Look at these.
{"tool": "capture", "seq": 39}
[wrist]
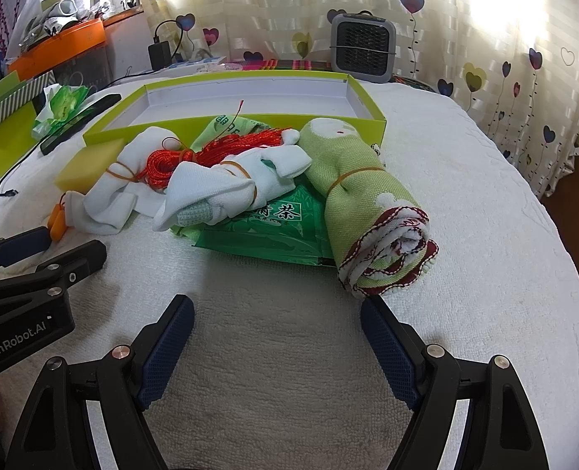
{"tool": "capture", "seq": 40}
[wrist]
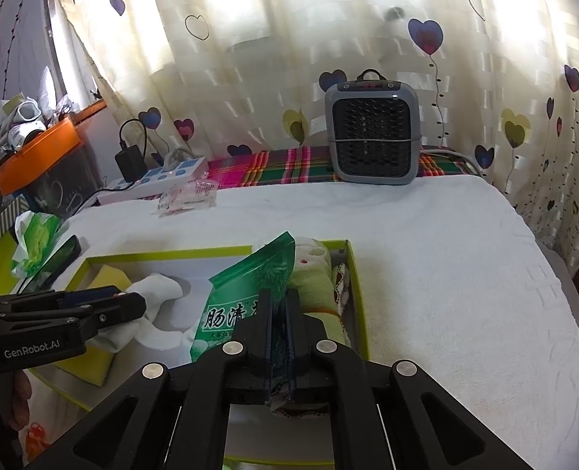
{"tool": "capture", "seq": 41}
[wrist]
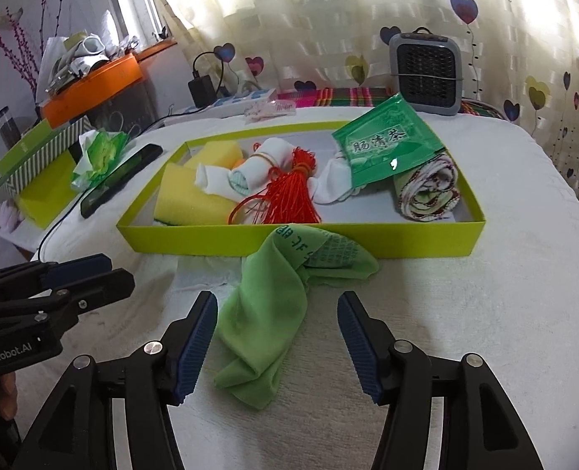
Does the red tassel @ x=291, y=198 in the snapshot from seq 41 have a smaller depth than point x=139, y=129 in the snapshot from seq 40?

yes

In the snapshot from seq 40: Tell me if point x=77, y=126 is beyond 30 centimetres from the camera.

yes

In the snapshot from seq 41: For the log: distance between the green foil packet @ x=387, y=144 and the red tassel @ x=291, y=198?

about 8.3 centimetres

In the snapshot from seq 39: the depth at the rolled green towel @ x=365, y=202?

about 10.7 centimetres

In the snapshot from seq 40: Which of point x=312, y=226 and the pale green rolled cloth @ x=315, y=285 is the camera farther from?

point x=312, y=226

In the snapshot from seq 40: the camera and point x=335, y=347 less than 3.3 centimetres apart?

no

